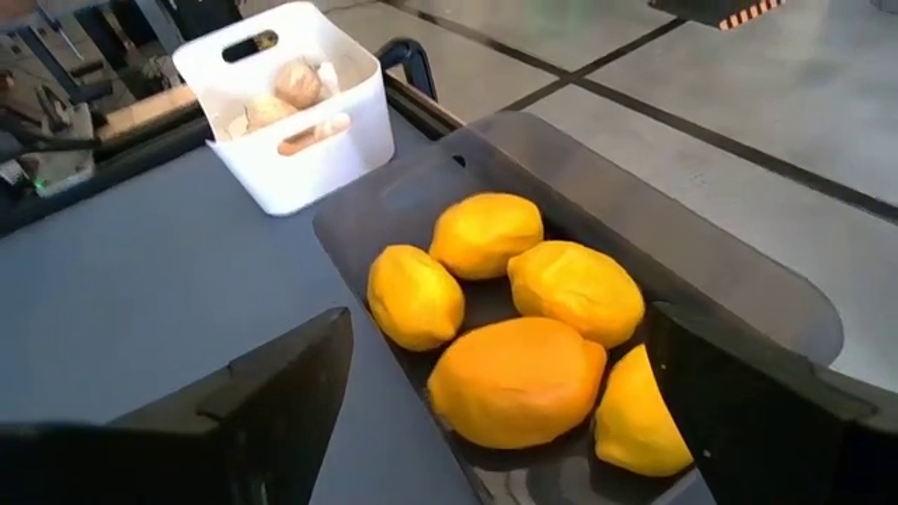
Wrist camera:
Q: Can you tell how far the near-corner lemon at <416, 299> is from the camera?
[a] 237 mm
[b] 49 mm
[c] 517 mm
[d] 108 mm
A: a
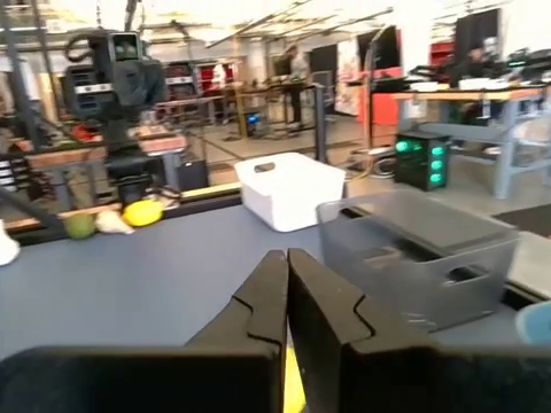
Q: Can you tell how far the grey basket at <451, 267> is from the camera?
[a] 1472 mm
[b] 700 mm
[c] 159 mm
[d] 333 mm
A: d
